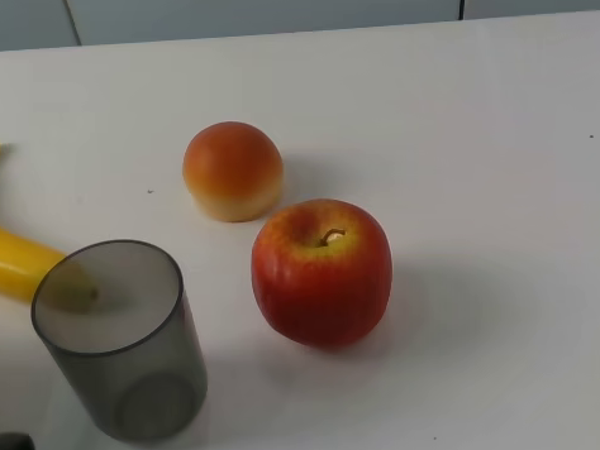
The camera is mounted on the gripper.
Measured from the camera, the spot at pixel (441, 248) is 48.5 centimeters away.
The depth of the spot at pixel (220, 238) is 50.6 centimeters.
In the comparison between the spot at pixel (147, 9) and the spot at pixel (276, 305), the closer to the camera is the spot at pixel (276, 305).
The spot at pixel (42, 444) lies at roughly 40.9 centimeters from the camera.
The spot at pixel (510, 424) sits 39.5 centimeters from the camera.
